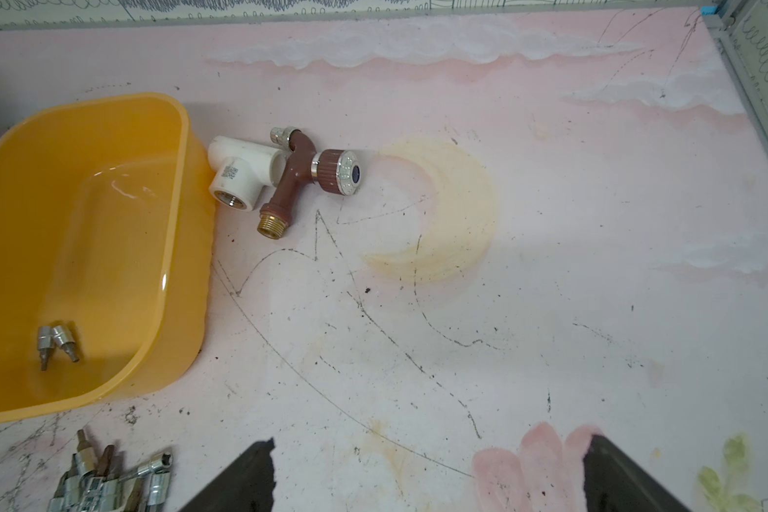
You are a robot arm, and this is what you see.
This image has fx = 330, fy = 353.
(1) can u tell if the shallow yellow plastic storage box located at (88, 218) is left or right of gripper
Solution: left
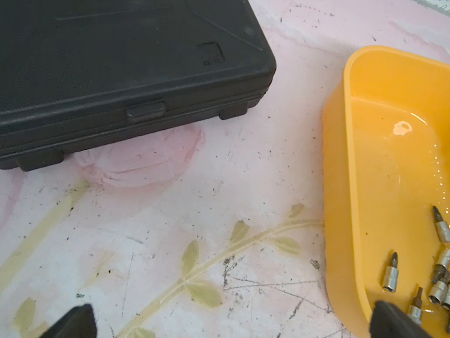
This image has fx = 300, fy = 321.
(2) can u tell if the black tool case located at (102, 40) is left or right of gripper
Solution: left
